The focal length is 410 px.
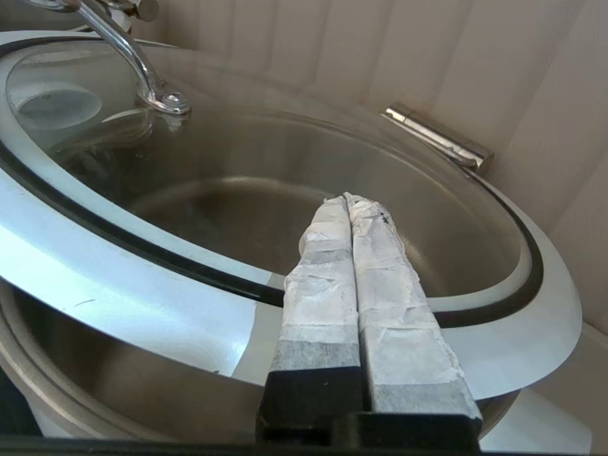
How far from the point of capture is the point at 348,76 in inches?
17.28

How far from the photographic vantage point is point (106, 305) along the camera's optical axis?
10.0 centimetres

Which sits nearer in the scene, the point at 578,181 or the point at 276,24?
the point at 578,181

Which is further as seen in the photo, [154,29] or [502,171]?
[154,29]

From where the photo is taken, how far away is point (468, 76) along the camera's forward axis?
1.157ft

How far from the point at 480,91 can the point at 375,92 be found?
110 mm

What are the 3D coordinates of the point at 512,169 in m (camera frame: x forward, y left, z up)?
(0.356, -0.186, 0.052)

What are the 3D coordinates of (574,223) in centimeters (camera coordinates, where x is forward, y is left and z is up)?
(33.7, -23.0, 0.3)

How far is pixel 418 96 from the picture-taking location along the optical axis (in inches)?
15.42

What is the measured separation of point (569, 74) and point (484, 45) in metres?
0.071

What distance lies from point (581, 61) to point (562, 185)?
97mm

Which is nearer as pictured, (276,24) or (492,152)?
(492,152)

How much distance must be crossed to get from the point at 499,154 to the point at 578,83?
0.267 ft

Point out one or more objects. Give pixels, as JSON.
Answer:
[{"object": "bar handle", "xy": [125, 50]}]

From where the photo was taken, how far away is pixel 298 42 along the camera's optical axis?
46.9 centimetres

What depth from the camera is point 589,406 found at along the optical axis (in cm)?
31.3

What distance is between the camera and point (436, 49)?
364 mm

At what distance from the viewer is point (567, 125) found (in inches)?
12.38
